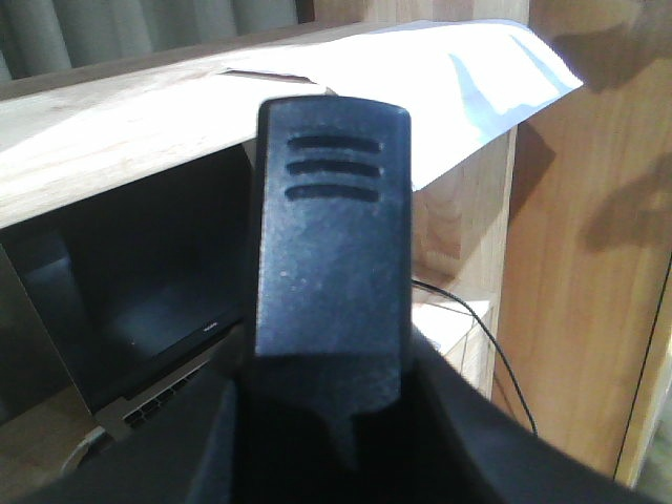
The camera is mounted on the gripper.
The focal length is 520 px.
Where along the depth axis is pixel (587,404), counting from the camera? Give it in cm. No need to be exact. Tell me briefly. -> Maybe 78 centimeters.
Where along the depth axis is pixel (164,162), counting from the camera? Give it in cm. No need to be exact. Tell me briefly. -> Maybe 28 centimeters.
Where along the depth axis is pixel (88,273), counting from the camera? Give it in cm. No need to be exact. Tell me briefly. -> Maybe 53 centimeters.
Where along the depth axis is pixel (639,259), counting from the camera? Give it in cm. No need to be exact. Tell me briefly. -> Maybe 65 centimeters.
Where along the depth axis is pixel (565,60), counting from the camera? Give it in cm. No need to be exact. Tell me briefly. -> Maybe 63 centimeters.
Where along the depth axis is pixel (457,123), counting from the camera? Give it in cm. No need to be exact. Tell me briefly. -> Maybe 39 centimeters.
